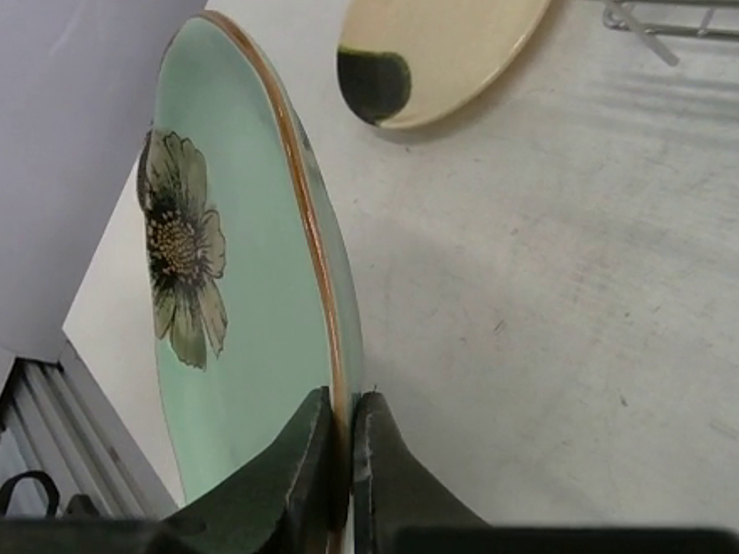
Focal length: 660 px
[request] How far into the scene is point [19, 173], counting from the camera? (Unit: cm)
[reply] Approximately 61.5 cm.
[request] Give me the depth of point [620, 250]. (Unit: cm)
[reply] Approximately 26.5 cm.
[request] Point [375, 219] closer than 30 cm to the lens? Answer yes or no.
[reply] No.
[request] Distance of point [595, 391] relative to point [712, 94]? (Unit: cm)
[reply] Approximately 12.4 cm.
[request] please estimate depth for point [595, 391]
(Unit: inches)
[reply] Approximately 10.0 in.
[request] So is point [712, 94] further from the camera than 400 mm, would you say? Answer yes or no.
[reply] No.
